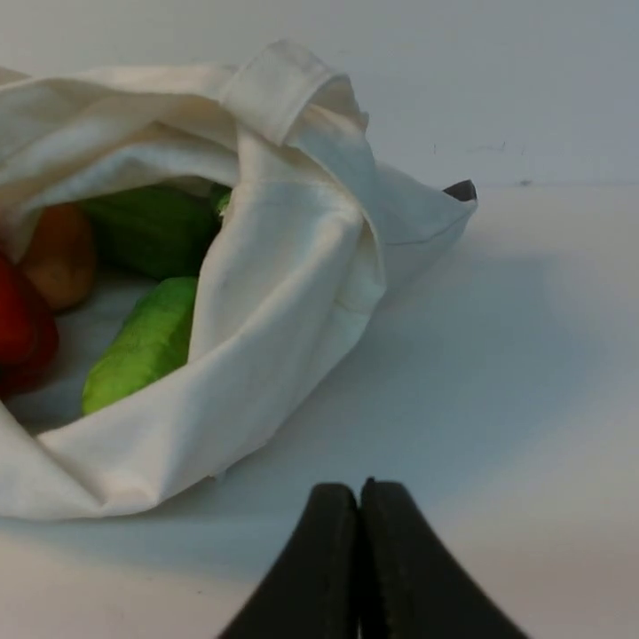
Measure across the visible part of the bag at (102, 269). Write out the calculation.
True size ≈ 15.6 cm
Edge pixels: (81, 73), (130, 512)
Apparent size = √((130 − 81)² + (512 − 73)²) = 442 px
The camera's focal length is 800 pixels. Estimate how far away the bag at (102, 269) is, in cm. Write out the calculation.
Distance = focal length × true size ÷ apparent size = 800 × 15.6 ÷ 442 = 28.2 cm
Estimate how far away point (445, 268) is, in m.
0.48
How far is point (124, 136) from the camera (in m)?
0.31
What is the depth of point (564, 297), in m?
0.45
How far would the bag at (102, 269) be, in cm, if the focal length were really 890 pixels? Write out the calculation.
Distance = focal length × true size ÷ apparent size = 890 × 15.6 ÷ 442 = 31.4 cm
